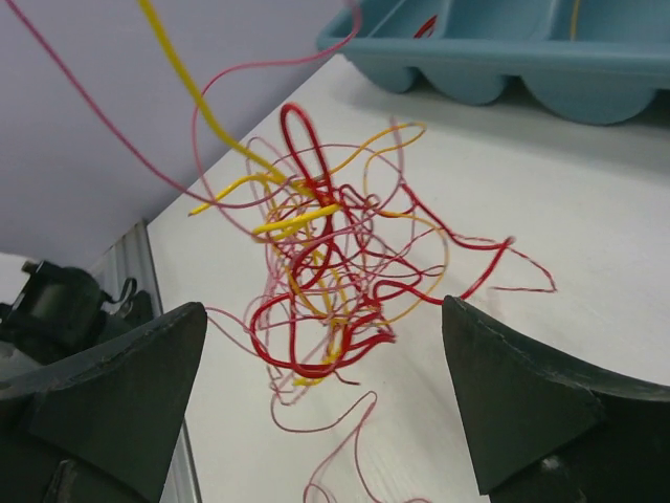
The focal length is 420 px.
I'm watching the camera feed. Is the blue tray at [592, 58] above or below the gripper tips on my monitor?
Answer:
above
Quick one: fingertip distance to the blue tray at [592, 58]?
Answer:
243 millimetres
